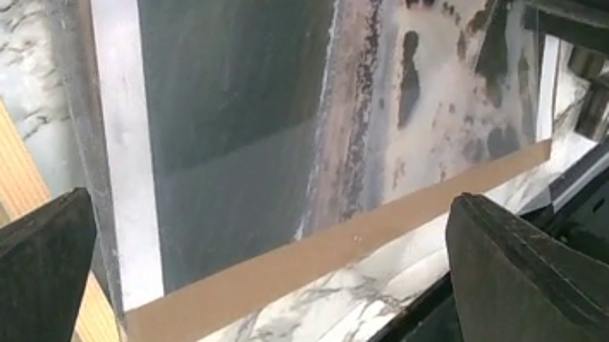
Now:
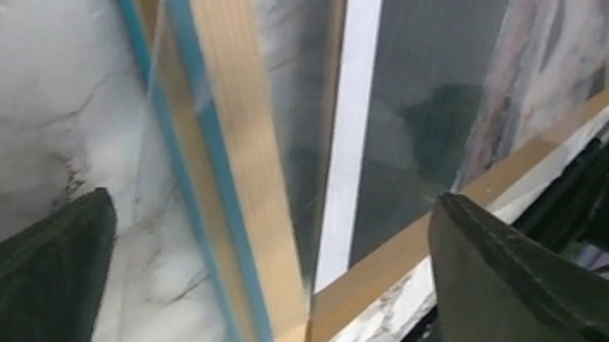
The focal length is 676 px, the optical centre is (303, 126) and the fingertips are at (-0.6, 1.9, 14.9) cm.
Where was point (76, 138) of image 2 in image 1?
out of view
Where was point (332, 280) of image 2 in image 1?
[145, 303]
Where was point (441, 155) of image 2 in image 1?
[271, 197]
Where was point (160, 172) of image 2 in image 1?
out of view
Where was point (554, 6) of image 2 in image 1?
[398, 67]
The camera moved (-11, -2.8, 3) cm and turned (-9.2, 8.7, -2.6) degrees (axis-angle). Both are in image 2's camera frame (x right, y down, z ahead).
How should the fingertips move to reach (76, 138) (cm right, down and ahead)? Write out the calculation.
Match in image 1: out of view, so can't triangulate
Depth ≈ 14.9 cm
Right of the camera = (x − centre x) × depth ÷ focal length = (76 − 303) × 14.9 ÷ 676 = -5.0 cm
Down from the camera = (y − centre y) × depth ÷ focal length = (138 − 126) × 14.9 ÷ 676 = 0.3 cm
Offset = (right, down, depth) − fingertips = (-5.0, 0.3, 14.9) − (-0.6, 1.9, 14.9) = (-4.4, -1.6, 0.0) cm
If I closed now, would that point be between the fingertips? maybe
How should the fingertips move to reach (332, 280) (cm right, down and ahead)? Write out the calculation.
Match in image 1: (145, 303)
Lens distortion: small
Corrected for the turn = (145, 303) rotated by (9.2, -8.7, 2.6) degrees = (32, 187)
Disparity in x = 32 − 332 = -300 px
Pixels from centre = 32 − 303 = -271 px
Depth = (focal length × move right − pixels from centre × move ahead) ÷ disparity = (676 × (-11) − (-271) × 3) ÷ (-300) = (-7436 − (-813)) ÷ (-300) = -6623 ÷ (-300) = 22.1 cm
Right of the camera = (x − centre x) × depth ÷ focal length = (332 − 303) × 22.1 ÷ 676 = 0.9 cm
Down from the camera = (y − centre y) × depth ÷ focal length = (280 − 126) × 22.1 ÷ 676 = 5.0 cm
Offset = (right, down, depth) − fingertips = (0.9, 5.0, 22.1) − (-0.6, 1.9, 14.9) = (1.5, 3.1, 7.2) cm
If I closed now, would that point be between the fingertips? no
